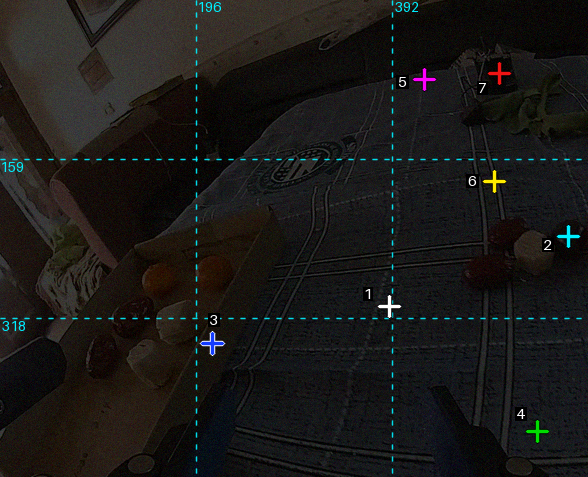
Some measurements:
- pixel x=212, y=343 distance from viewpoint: 9.0 inches.
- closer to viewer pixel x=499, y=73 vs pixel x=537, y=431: Pixel x=537, y=431.
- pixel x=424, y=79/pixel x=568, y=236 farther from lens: Pixel x=424, y=79.
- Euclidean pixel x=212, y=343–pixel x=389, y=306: 4.6 inches.
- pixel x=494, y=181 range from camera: 10.6 inches.
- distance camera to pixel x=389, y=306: 9.1 inches.
